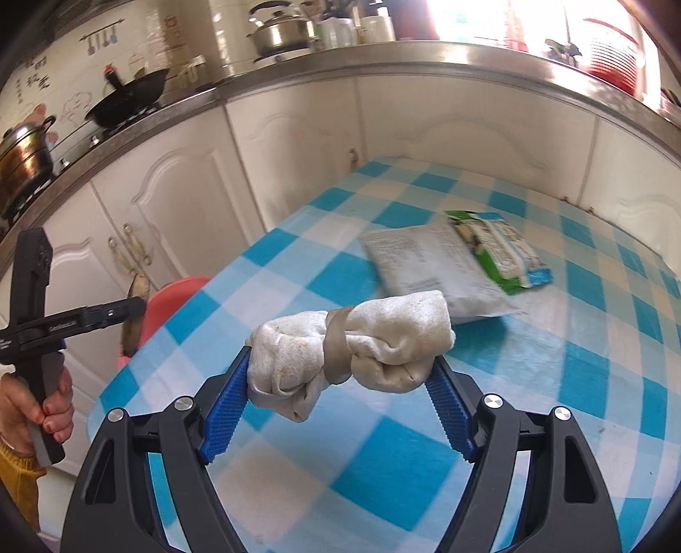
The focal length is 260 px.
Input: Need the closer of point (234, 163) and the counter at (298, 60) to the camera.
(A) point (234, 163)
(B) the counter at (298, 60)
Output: B
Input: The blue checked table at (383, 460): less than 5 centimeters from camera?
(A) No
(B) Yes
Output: A
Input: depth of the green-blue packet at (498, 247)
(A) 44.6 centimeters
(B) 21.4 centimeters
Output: B
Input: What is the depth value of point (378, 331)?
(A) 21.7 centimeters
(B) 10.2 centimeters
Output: B
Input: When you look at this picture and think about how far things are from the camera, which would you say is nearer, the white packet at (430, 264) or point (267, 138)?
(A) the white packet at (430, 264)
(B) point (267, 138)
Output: A
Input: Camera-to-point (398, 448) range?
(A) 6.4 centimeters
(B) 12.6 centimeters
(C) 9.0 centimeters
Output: B
